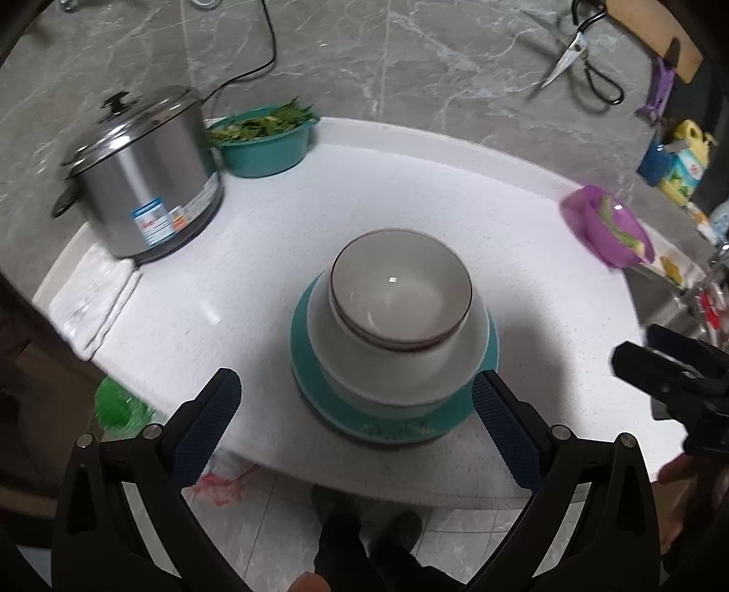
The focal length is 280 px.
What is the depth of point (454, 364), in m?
0.197
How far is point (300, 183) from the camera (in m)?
0.424
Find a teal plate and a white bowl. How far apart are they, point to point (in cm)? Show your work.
Teal plate: pixel (370, 428), depth ≈ 19.8 cm
White bowl: pixel (396, 264), depth ≈ 23.1 cm
Difference in the image plane ≈ 13.0 cm
Depth difference = 23.1 - 19.8 = 3.3 cm
Total distance = sqrt(difference in the image plane^2 + depth difference^2) = sqrt(13.0^2 + 3.3^2) = 13.4 cm
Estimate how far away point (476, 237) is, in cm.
37.0
